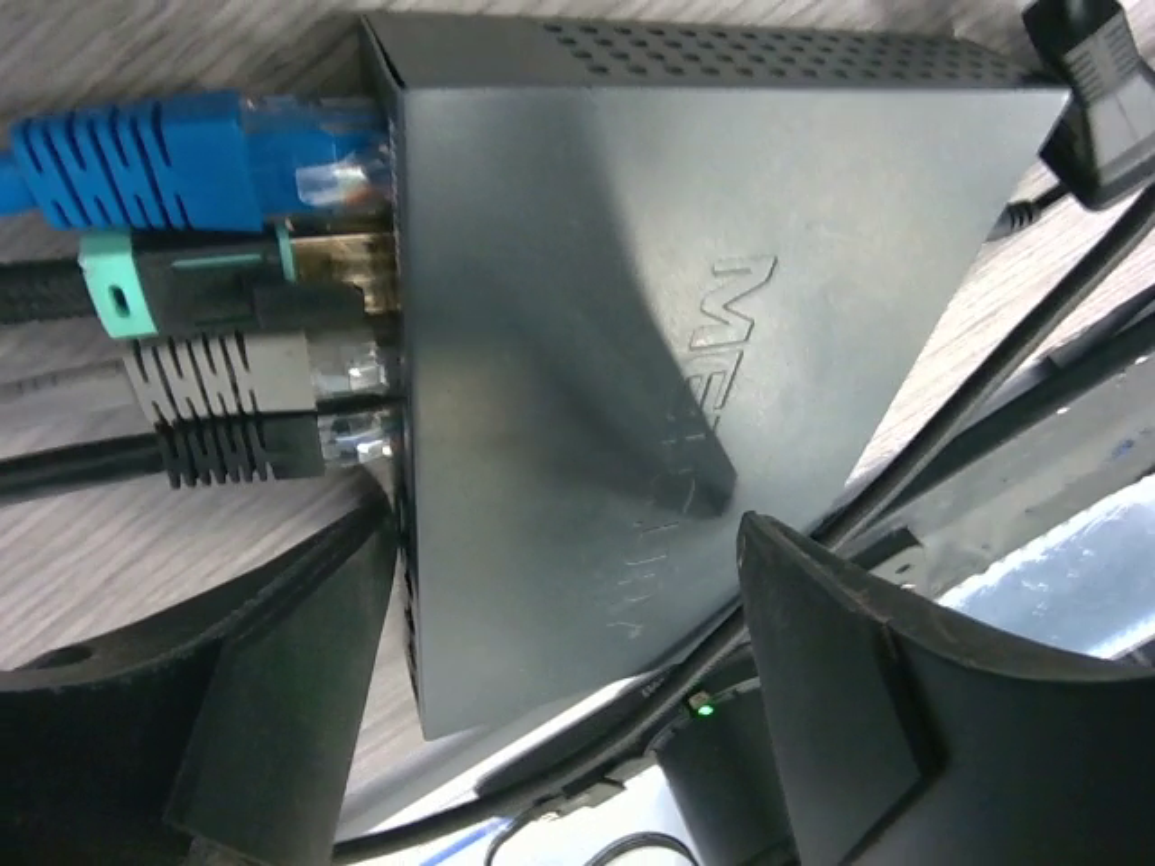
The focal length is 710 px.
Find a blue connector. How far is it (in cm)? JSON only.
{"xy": [226, 161], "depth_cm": 7.4}
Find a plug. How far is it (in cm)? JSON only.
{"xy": [1101, 148], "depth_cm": 11.8}
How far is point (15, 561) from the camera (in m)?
0.12
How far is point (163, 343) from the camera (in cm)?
8.6
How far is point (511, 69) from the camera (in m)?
0.07
